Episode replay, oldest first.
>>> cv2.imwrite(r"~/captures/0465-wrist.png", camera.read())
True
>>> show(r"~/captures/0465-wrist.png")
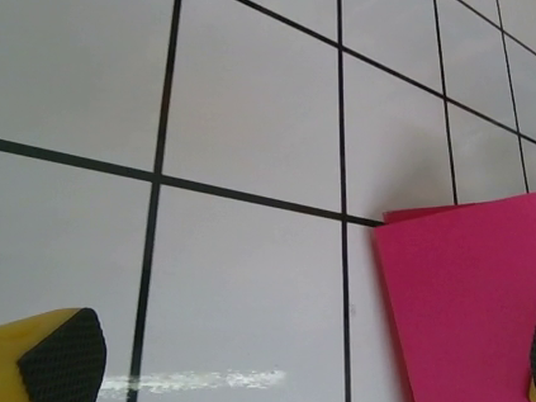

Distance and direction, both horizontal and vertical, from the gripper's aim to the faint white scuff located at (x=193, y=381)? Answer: Left: 4.4 cm, down: 8.3 cm.
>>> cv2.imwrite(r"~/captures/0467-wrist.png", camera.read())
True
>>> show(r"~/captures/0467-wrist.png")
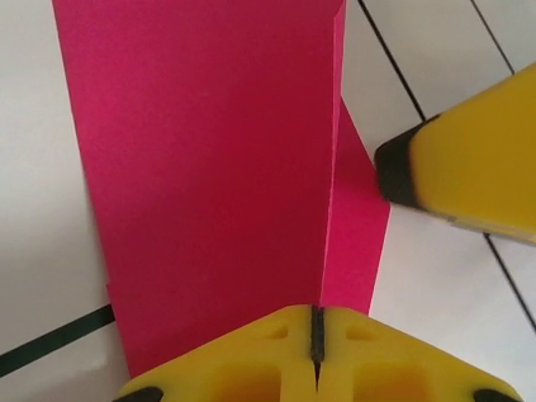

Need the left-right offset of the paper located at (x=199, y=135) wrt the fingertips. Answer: Left: 3.3 cm.
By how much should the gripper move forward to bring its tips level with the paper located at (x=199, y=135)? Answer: Roughly 6.1 cm.
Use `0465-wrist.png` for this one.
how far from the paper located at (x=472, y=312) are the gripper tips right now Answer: Roughly 18.1 cm.
